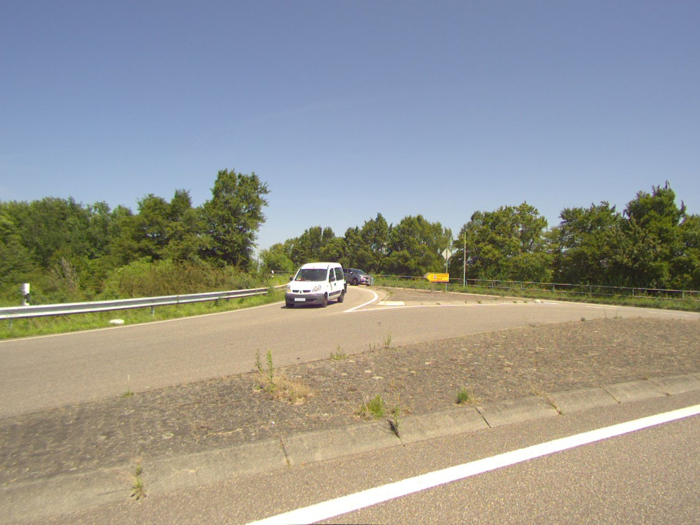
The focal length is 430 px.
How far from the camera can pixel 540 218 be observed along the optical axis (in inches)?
1745

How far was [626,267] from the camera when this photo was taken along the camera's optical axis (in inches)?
1379

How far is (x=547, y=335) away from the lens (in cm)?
848

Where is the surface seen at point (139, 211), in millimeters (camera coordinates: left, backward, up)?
(17477, -35393, 4051)

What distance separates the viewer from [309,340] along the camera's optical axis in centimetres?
853

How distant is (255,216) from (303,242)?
39566mm

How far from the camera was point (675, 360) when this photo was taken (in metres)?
6.87

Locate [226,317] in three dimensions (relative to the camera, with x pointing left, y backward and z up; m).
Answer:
(3.70, -12.83, -1.59)

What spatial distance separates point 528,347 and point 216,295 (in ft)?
42.4

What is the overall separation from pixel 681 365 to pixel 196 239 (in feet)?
104

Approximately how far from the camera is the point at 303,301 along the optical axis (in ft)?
60.7

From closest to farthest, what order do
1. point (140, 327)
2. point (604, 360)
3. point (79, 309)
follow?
1. point (604, 360)
2. point (140, 327)
3. point (79, 309)

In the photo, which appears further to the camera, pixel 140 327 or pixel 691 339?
pixel 140 327

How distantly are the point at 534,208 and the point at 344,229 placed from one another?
31.1 metres

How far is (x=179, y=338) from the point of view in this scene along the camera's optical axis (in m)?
8.91

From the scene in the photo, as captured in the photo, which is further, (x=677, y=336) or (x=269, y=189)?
(x=269, y=189)

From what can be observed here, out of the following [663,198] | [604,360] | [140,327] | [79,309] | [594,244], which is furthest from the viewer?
[594,244]

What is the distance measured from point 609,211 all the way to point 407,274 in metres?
22.2

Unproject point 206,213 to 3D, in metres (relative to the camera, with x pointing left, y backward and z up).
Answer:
(12.39, -36.99, 4.08)

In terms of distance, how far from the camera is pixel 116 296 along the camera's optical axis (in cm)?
1576

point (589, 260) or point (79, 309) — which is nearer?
point (79, 309)

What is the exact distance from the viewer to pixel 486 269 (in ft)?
145

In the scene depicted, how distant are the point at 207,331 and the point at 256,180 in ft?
98.9
